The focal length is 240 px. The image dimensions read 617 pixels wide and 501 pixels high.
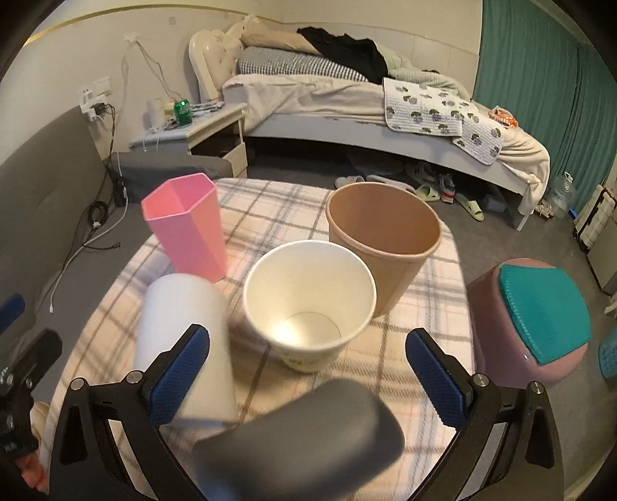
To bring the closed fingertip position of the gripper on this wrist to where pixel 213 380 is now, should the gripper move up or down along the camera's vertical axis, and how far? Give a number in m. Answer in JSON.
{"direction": "down", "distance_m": 0.031}

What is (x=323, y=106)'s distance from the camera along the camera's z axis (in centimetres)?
101.7

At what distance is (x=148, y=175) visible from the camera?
0.595 meters

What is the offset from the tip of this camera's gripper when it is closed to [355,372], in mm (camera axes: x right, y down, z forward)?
(36, 53, 41)

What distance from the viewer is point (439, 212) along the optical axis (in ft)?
3.865

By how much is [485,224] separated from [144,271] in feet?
5.178

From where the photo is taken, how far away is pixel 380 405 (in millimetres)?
98

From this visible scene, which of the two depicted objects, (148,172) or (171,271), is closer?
(171,271)

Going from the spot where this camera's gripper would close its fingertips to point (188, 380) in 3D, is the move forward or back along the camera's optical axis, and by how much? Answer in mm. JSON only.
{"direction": "back", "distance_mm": 48}

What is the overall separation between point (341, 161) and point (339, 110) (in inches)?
19.78

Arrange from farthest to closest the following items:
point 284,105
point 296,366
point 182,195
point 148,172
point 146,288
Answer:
point 284,105 → point 148,172 → point 146,288 → point 182,195 → point 296,366

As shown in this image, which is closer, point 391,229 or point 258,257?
point 391,229

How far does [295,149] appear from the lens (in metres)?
1.515

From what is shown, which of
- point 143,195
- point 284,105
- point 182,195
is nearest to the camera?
point 182,195

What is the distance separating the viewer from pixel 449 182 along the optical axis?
3.972 feet

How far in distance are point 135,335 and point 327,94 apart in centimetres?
122.0

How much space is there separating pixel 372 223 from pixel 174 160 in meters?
0.650

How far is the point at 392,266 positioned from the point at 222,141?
1.201 m

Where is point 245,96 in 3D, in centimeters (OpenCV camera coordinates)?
(-34.1, -87.9, 103.6)

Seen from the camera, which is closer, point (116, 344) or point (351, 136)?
point (116, 344)

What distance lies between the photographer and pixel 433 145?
0.977m

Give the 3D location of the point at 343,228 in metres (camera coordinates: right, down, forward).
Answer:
(0.029, -0.026, 0.199)

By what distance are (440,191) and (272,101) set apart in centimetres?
109.4

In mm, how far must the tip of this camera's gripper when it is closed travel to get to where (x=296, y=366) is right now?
49

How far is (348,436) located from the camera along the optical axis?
85 mm

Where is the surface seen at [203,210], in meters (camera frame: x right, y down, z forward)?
(-0.080, -0.037, 0.167)

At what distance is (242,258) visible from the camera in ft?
0.813
